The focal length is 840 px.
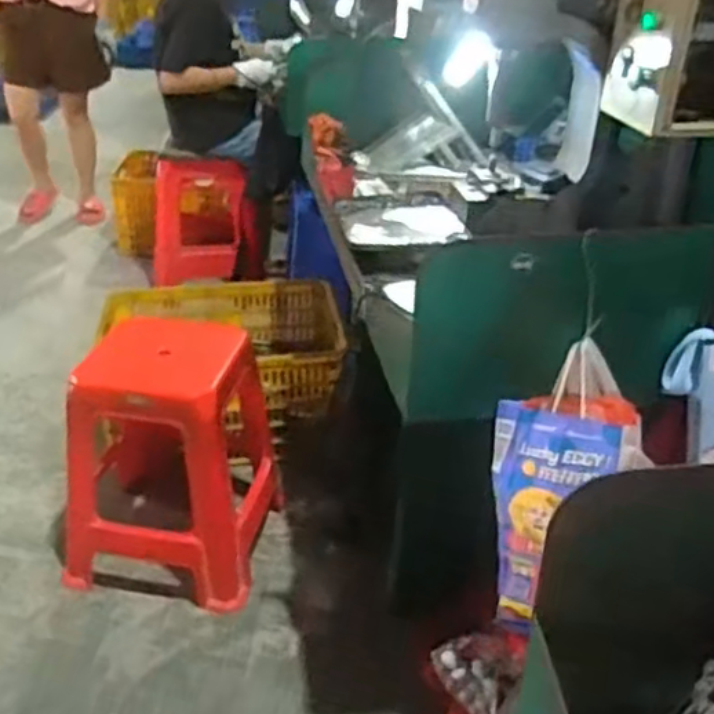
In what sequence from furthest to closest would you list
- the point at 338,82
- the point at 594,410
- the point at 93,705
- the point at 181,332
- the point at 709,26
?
the point at 338,82 > the point at 181,332 > the point at 93,705 > the point at 709,26 > the point at 594,410

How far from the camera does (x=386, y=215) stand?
1.52 metres

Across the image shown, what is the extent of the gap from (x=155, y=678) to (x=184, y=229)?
65.88 inches

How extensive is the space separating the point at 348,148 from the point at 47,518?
3.527 ft

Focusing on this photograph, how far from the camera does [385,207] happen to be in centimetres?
156.0

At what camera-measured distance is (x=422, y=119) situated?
6.057 ft

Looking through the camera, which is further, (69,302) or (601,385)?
(69,302)

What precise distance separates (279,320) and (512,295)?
1.38 meters

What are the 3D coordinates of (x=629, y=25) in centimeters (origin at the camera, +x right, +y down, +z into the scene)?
(42.3, -51.7, 131.6)

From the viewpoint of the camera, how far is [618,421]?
0.96m

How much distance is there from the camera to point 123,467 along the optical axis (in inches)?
74.76

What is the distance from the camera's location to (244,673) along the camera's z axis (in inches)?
59.28

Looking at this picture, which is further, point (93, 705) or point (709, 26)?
point (93, 705)

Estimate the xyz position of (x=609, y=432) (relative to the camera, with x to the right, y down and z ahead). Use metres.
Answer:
(0.283, 0.084, 0.959)

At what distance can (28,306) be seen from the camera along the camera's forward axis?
276.0cm

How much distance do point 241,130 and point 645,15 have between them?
62.81 inches

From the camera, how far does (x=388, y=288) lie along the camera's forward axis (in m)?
1.37

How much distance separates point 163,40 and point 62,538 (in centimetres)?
141.3

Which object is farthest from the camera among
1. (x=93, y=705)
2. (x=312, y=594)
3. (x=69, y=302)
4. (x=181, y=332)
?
(x=69, y=302)

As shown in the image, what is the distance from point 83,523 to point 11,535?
26.7 cm

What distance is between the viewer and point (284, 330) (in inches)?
91.32

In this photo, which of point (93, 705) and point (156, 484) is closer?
point (93, 705)

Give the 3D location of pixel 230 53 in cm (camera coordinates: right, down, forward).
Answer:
(-37.8, -91.3, 248.5)
